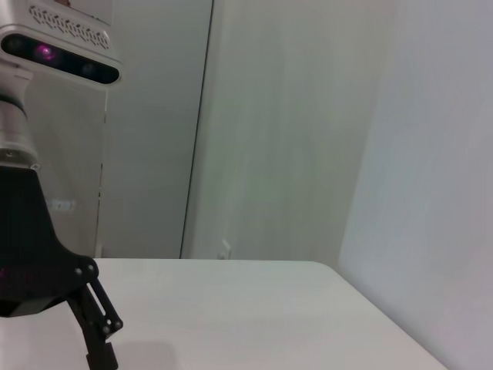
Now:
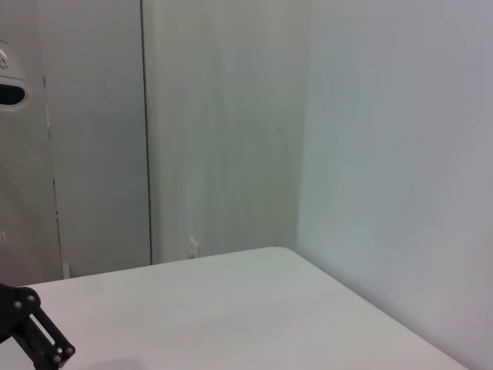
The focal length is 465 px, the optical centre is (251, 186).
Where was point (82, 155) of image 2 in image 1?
[133, 142]
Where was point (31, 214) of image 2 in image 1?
[76, 191]
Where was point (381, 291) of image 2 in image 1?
[419, 324]
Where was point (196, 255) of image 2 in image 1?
[226, 257]
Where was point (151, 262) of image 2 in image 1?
[180, 257]
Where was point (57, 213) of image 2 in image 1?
[100, 194]
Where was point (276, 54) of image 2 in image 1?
[342, 70]
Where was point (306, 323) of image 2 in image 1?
[339, 342]
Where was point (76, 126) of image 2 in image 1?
[132, 114]
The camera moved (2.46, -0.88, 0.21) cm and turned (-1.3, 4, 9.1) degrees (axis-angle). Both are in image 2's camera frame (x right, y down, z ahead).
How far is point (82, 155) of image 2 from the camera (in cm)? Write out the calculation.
Match in image 1: (133, 142)
Lens distortion: small
With the camera's turn undone = (133, 142) rotated by (1.3, -4, -9.1) degrees = (91, 153)
Parallax in x = 91 − 82 = 9 px, too small to triangulate
Depth by eye ≈ 147.6 cm
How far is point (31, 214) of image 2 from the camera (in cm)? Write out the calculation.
Match in image 1: (76, 191)
Lens distortion: small
With the camera's turn undone = (76, 191) rotated by (1.3, -4, -9.1) degrees = (40, 212)
Parallax in x = 40 − 31 = 9 px, too small to triangulate
Depth by eye ≈ 147.1 cm
